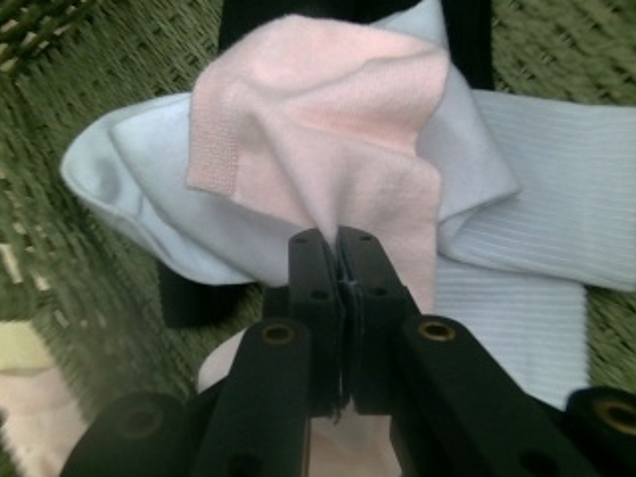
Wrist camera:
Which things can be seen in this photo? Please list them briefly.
Socks, a black gripper and a woven surface
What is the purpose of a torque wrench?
A torque wrench is used to tighten a bolt or nut to a specified torque.
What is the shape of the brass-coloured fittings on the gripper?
Round, like small rings
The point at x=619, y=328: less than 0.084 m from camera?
nope
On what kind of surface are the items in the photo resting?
They are resting on a green, woven surface.
